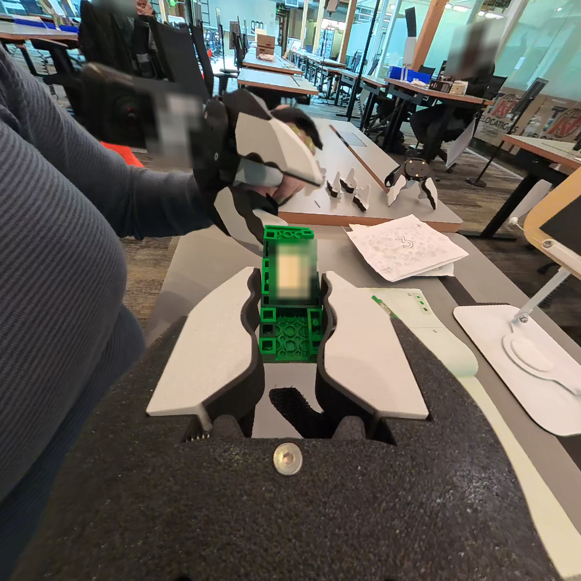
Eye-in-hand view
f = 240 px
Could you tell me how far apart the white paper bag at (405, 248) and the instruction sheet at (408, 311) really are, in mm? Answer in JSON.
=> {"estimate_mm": 150}
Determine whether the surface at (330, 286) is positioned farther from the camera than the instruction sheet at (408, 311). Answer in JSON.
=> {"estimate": false}
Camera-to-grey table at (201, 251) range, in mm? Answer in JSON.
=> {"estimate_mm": 510}
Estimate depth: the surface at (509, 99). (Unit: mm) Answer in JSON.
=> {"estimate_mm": 3895}
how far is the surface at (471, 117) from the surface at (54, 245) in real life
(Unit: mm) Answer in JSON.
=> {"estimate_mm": 3897}
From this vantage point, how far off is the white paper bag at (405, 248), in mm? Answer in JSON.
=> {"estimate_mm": 527}
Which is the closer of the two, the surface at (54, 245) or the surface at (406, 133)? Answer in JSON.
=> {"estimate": "surface at (54, 245)"}
